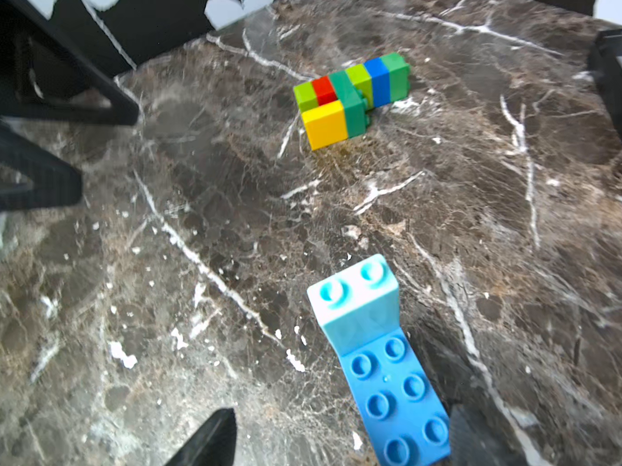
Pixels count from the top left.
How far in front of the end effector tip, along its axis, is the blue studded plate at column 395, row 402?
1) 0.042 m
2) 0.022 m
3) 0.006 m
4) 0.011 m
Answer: 2
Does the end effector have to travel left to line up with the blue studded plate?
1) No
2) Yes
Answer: 1
